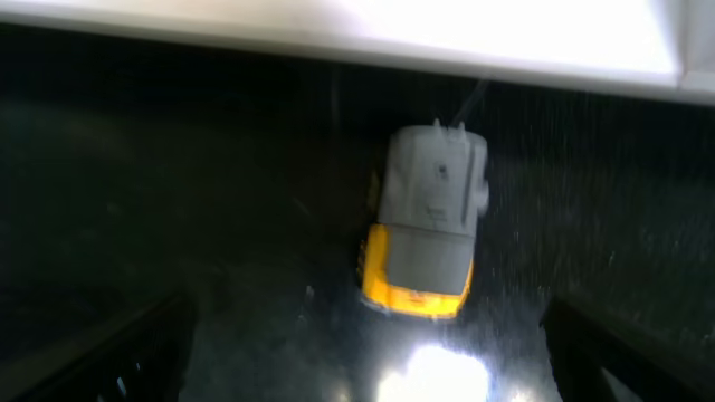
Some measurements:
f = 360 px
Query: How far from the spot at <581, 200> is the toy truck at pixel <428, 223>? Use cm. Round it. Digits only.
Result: 14
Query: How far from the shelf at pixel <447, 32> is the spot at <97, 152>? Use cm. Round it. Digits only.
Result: 23
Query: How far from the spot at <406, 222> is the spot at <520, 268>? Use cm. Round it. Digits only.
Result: 11
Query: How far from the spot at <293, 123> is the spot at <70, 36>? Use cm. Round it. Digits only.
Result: 17
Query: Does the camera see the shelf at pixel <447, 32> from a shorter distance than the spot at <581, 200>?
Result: yes
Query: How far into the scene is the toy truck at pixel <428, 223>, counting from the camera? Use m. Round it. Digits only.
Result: 0.17
